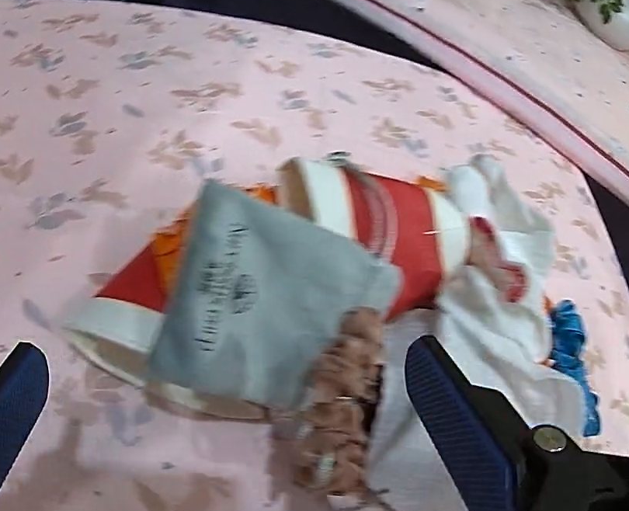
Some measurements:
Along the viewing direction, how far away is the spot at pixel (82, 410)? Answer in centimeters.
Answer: 18.7 cm.
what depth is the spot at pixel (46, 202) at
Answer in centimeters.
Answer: 23.6 cm.
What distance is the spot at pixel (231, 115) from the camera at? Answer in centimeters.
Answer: 31.4 cm.
